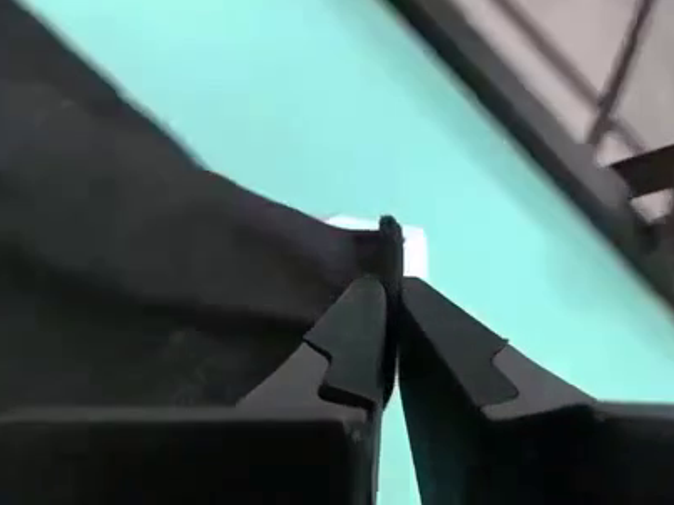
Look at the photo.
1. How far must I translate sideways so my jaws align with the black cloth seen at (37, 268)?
left by 9.6 centimetres
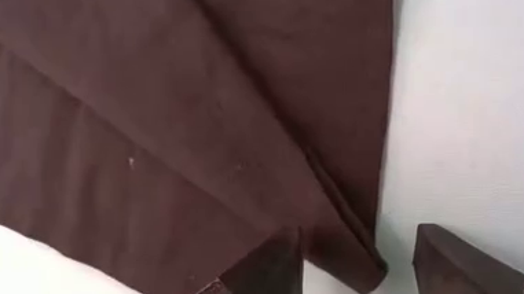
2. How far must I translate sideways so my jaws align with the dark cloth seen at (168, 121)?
left by 6.0 centimetres
